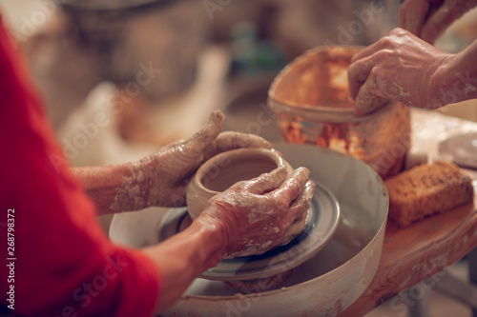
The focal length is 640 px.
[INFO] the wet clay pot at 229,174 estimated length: 15.1 centimeters.
